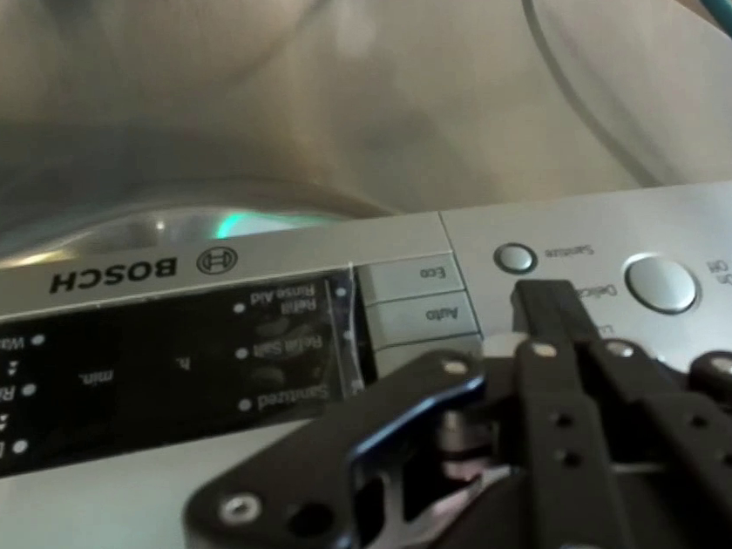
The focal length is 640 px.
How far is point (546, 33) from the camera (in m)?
0.366
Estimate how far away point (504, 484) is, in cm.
9.4
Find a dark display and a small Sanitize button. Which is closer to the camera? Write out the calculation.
Dark display: at (116, 382), depth ≈ 16.2 cm
Small Sanitize button: at (514, 258), depth ≈ 19.1 cm
Comparison: 16.2 < 19.1
Closer to the camera: dark display
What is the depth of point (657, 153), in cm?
27.8
